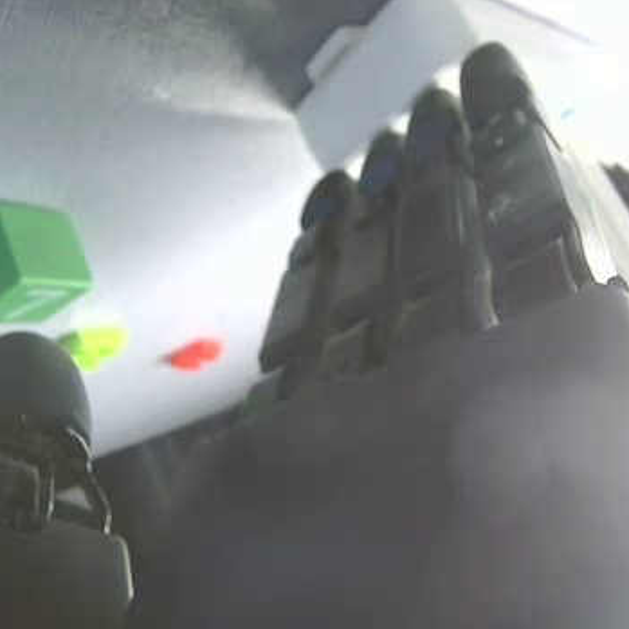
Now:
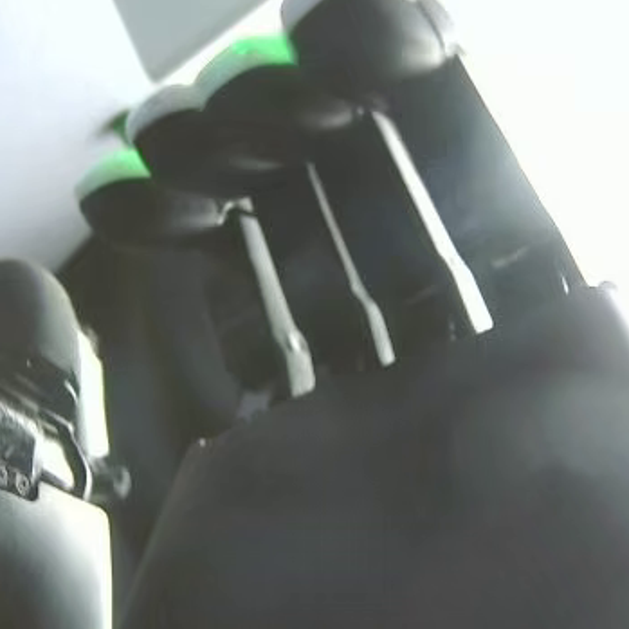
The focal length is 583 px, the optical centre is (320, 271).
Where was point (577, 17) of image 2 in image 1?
out of view
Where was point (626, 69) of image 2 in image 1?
out of view
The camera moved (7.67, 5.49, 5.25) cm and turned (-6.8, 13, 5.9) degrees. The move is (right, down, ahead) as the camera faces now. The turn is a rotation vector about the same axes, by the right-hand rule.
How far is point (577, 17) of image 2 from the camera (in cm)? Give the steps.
In image 1: out of view, so can't triangulate
Depth by eye ≈ 48.5 cm
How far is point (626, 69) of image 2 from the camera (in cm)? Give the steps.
In image 1: out of view, so can't triangulate
Depth by eye ≈ 48.6 cm
